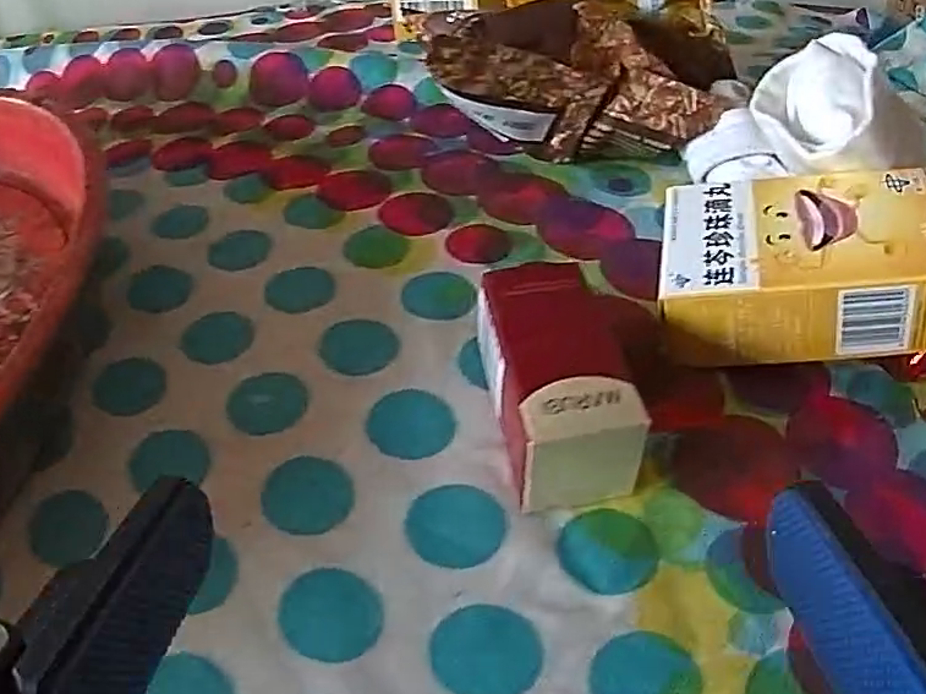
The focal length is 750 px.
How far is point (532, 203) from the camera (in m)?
0.283
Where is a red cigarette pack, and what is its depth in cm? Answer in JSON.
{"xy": [560, 388], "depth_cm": 17.0}
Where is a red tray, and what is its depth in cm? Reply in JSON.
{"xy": [11, 305], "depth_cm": 23.2}
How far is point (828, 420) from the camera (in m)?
0.197
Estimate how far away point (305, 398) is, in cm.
20.6
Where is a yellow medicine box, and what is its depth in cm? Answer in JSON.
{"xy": [805, 266], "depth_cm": 19.0}
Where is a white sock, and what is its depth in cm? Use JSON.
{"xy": [818, 121], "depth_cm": 22.0}
